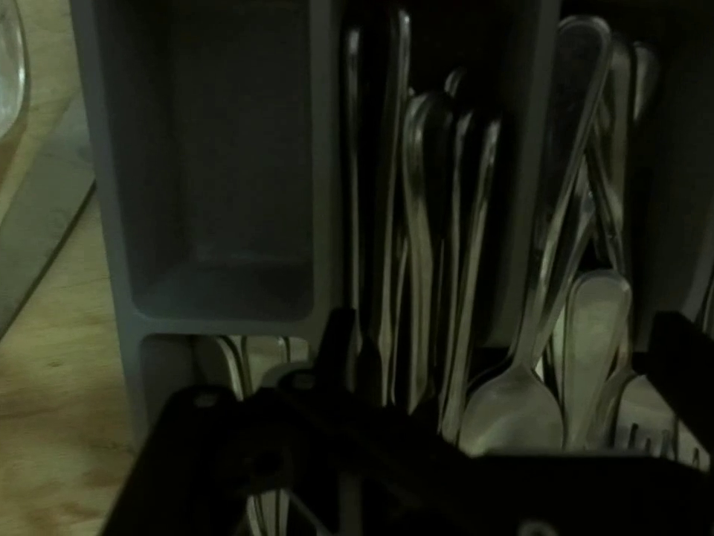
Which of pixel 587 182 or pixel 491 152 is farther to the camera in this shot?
pixel 587 182

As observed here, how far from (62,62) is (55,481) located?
190 millimetres

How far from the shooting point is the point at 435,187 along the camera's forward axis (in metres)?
0.184

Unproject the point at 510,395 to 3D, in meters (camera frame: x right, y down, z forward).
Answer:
(0.062, 0.051, 0.214)

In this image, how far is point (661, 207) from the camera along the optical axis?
0.192m

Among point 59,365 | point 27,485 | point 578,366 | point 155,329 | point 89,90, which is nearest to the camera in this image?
point 89,90

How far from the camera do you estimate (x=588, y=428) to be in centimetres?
21.4

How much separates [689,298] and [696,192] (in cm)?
3.6

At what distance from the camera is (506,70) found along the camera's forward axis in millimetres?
174

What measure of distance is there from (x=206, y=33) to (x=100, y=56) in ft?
0.147

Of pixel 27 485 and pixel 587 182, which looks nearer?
pixel 587 182

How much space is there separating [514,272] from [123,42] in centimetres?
14.2

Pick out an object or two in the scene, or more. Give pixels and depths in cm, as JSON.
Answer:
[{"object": "spoon", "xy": [512, 409], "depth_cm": 21.4}, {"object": "metal knife", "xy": [7, 260], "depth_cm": 23.0}, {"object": "grey cutlery tray", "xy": [329, 224], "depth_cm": 17.7}]

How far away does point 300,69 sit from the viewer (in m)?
0.197

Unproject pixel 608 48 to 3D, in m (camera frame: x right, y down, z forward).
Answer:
(0.084, -0.074, 0.177)

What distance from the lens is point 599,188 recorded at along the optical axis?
0.196 m

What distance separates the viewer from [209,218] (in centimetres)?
21.7

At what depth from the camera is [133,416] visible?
8.02 inches
